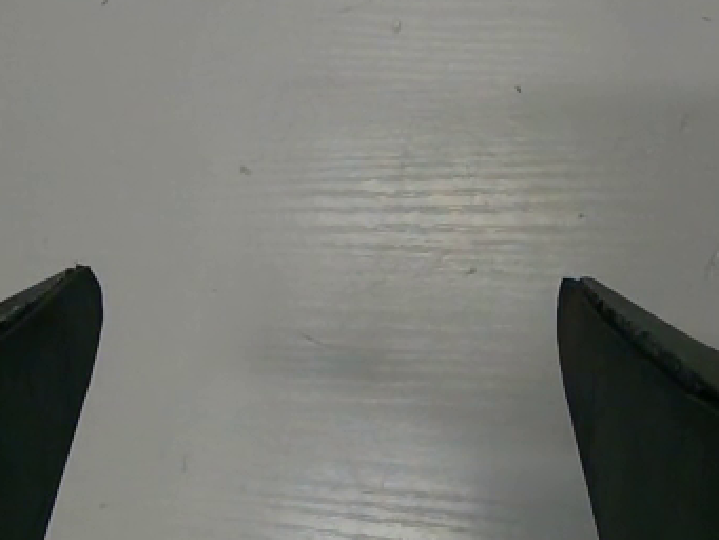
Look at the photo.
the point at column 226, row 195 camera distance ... 262 mm
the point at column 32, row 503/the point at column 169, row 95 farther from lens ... the point at column 169, row 95
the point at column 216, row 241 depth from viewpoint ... 262 mm
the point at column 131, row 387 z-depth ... 265 mm
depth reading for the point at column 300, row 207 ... 256 mm
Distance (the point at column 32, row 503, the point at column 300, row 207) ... 145 mm
